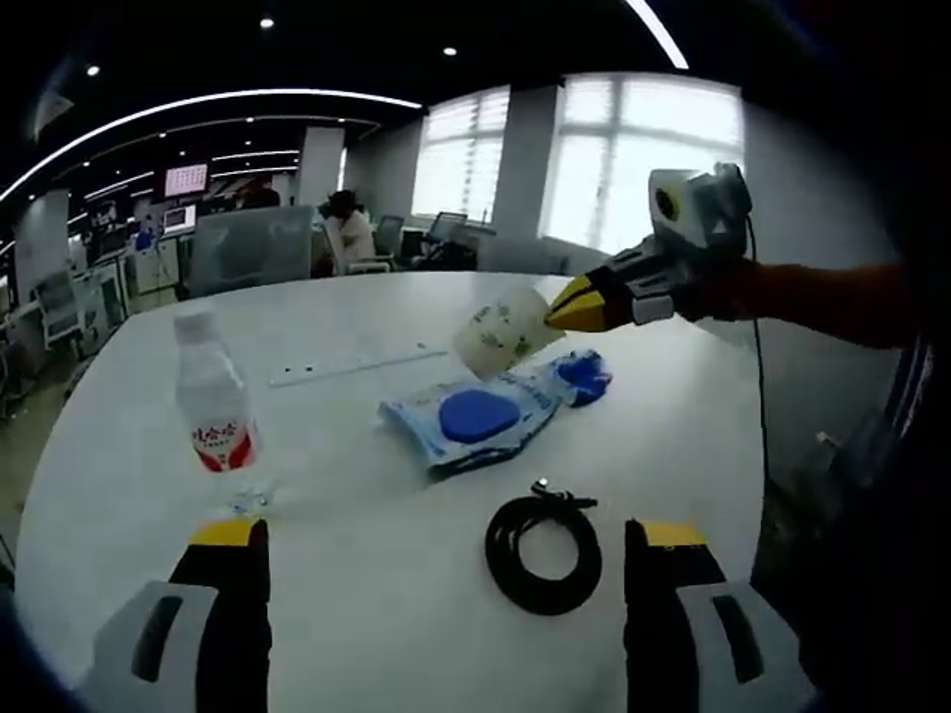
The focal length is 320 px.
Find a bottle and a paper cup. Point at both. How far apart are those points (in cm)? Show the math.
Bottle: pixel (213, 386), depth ~ 15.7 cm
Paper cup: pixel (507, 330), depth ~ 26.8 cm
Difference across the image ~ 20.5 cm
Depth difference = 26.8 - 15.7 = 11.1 cm
Total distance = sqrt(difference across the image**2 + depth difference**2) = sqrt(20.5**2 + 11.1**2) = 23.3 cm
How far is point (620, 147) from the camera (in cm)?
185.8
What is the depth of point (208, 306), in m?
0.649
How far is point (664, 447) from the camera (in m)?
0.356
